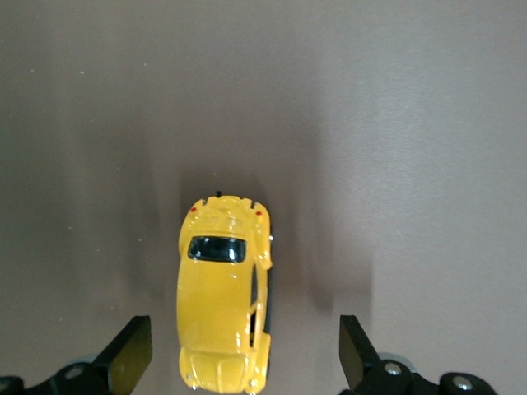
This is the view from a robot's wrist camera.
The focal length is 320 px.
Operator: What's the planar correction from the current tool axis to the car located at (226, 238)?
(A) 0.008 m left, 0.047 m down
(B) 0.008 m left, 0.047 m up
Robot: B
Operator: depth of the car
(A) 0.143 m
(B) 0.074 m
Robot: A
